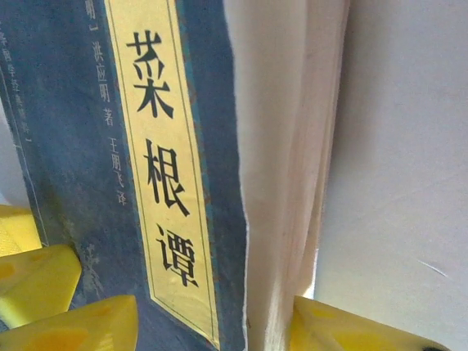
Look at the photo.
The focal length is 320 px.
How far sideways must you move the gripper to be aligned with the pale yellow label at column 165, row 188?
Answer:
Close to 1.1 centimetres left.
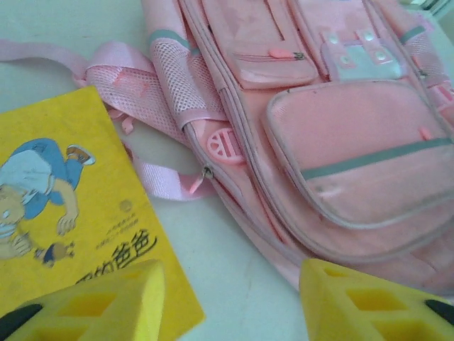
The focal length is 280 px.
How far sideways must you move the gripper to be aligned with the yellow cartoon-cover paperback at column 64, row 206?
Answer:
Close to 12.5 centimetres left.
